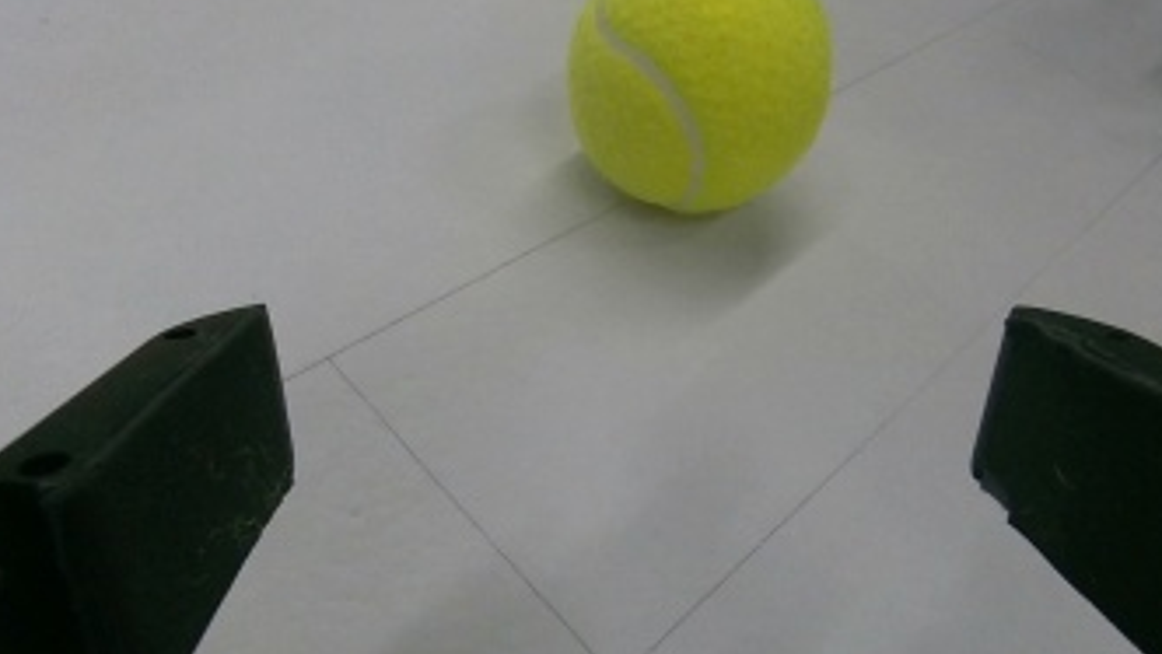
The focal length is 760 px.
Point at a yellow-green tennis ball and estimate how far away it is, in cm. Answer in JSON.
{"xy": [701, 61], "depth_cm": 16.5}
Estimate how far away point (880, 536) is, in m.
0.159
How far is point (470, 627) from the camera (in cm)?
13.6
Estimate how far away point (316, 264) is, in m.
0.185
